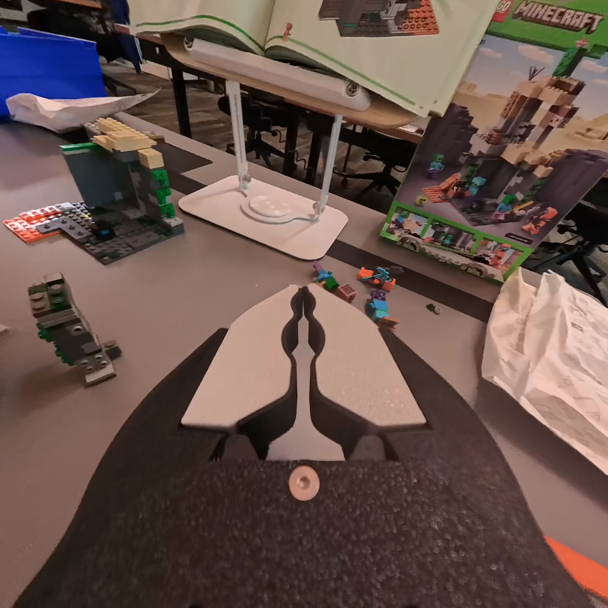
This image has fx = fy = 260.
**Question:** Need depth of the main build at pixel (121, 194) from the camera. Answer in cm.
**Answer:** ~33.0 cm

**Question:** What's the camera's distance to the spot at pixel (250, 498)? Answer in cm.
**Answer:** ~4.7 cm

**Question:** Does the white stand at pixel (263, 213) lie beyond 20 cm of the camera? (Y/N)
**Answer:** Y

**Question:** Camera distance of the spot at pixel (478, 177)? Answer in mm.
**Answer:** ~313 mm

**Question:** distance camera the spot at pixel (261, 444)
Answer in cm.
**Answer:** ~7.3 cm

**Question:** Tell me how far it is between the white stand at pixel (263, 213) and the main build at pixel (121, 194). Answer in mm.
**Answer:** ~182 mm

